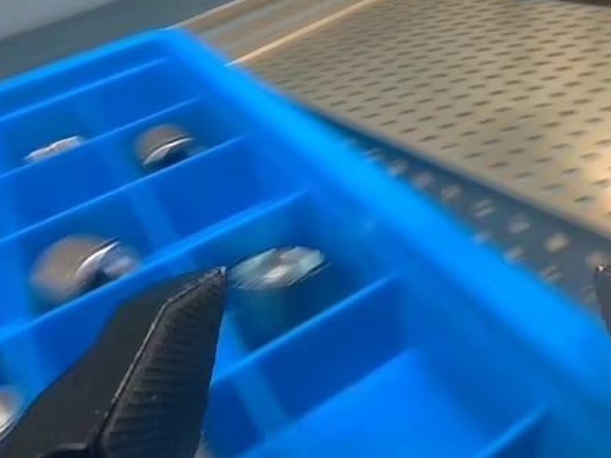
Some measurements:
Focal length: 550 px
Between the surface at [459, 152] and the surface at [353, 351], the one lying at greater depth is the surface at [459, 152].
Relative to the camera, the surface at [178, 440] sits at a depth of 8.0 centimeters.
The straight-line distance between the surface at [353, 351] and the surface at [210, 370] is 7.1 centimeters.
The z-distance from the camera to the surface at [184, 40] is 30.6 centimeters.
